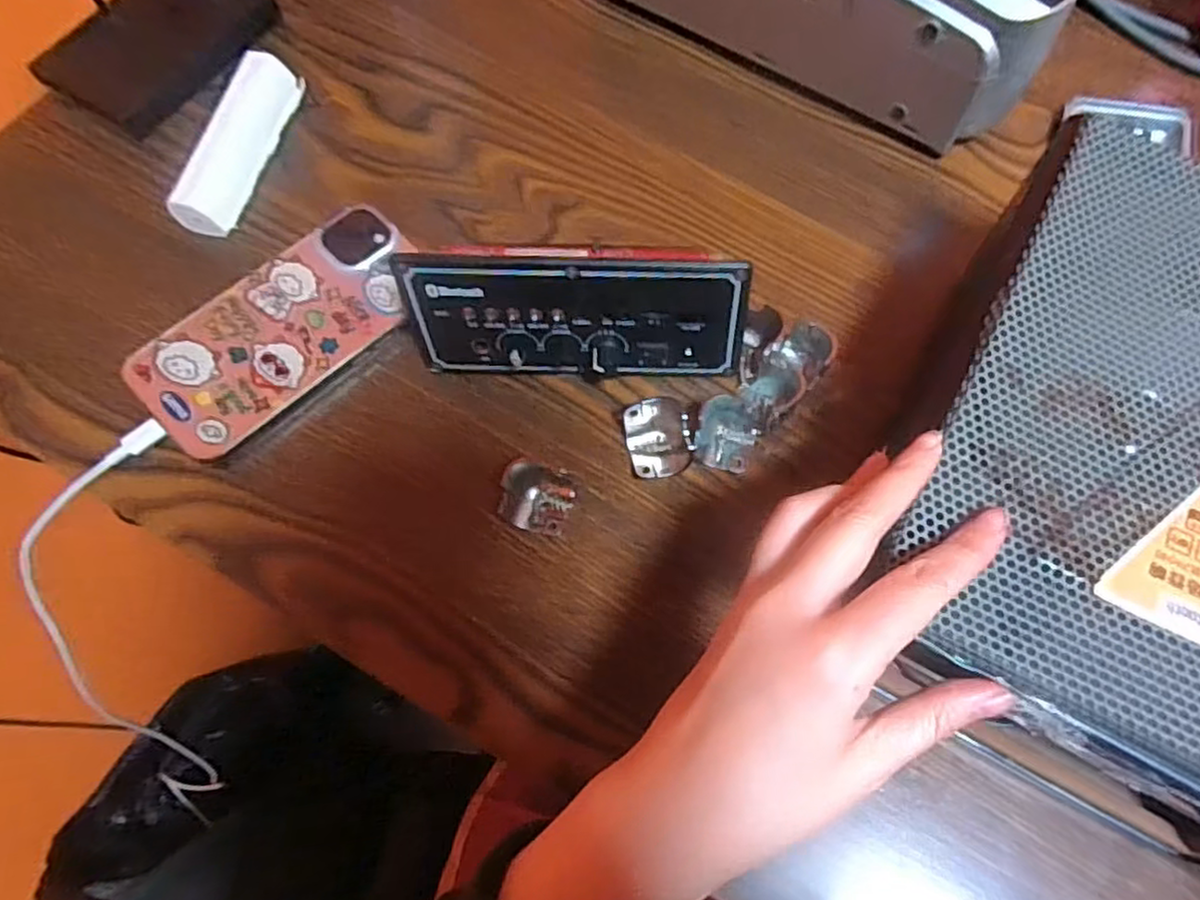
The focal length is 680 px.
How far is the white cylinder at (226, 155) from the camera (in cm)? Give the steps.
Edges: (281, 62), (190, 232)
Physical size parallel to the image plane ≈ 10.1 cm
Size in pixels = sqrt((281 - 190)^2 + (232 - 62)^2) = 193 px
Depth = focal length * physical size / size in pixels = 680 * 10.1 / 193 = 35.6 cm
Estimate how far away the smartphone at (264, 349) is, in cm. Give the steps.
Edges: (155, 421), (403, 238)
Physical size parallel to the image plane ≈ 14.8 cm
Size in pixels = sqrt((403 - 155)^2 + (421 - 238)^2) = 308 px
Depth = focal length * physical size / size in pixels = 680 * 14.8 / 308 = 32.7 cm
